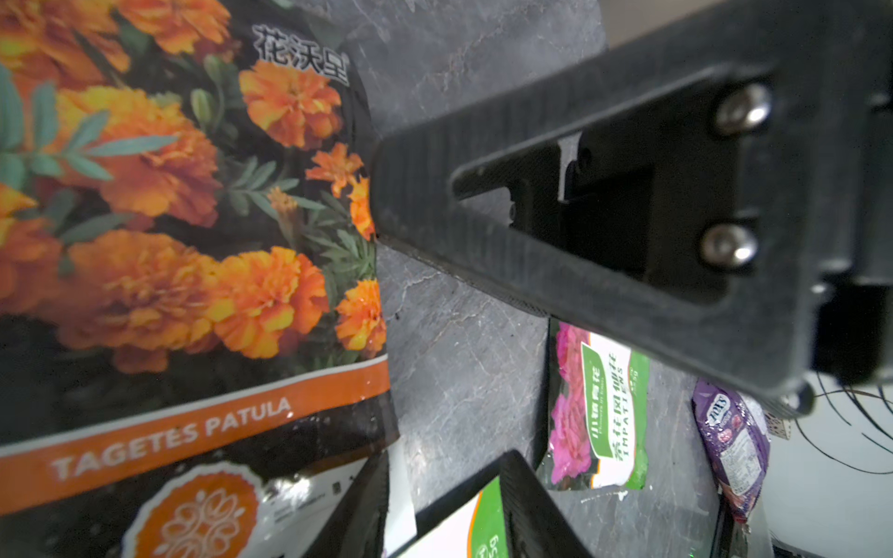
Question: A curtain drawn sideways across the camera's view hides the purple pouch at (730, 419) sooner than the green packet at (596, 456). Was it drawn from the left or right?
Answer: Right.

Question: Pushing the green packet at (596, 456) in a straight line until it touches the purple pouch at (730, 419): which way does the green packet at (596, 456) travel in the camera's view, right or left?
Answer: Right.

Question: If I tell someone to run a cable straight from the camera to one object, which needs less cable, the green packet at (596, 456) or the purple pouch at (730, 419)?
Answer: The green packet.

